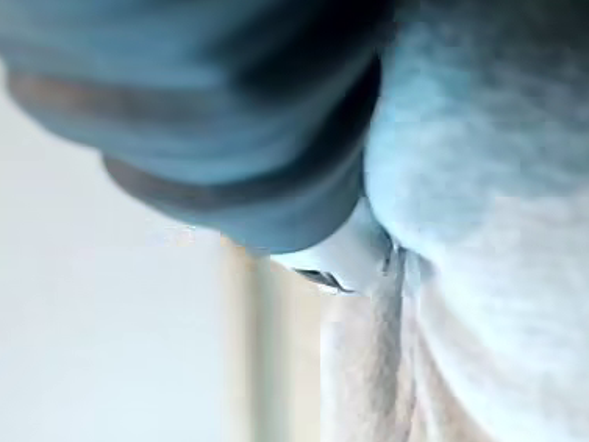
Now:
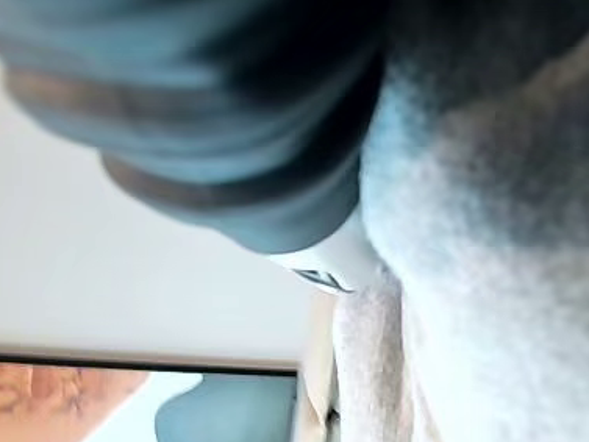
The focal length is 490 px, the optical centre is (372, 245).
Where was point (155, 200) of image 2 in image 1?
on the gripper
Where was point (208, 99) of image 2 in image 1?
on the gripper
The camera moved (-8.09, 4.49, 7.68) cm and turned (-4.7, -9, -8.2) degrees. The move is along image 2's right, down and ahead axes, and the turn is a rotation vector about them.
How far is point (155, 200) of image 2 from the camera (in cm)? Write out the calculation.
In image 1: it moves with the camera, so can't triangulate
Depth ≈ 7.1 cm
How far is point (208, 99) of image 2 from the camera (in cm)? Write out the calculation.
In image 1: it moves with the camera, so can't triangulate
Depth ≈ 5.0 cm
